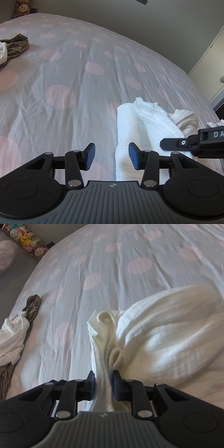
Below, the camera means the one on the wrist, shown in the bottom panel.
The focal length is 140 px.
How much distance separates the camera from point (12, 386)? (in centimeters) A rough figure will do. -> roughly 36 centimeters
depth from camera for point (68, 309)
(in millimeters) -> roughly 377 millimeters
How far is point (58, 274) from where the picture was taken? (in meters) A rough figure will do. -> roughly 0.52 meters
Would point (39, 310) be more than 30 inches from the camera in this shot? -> no
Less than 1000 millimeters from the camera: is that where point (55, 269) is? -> yes
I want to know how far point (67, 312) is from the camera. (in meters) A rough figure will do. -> roughly 0.37 meters
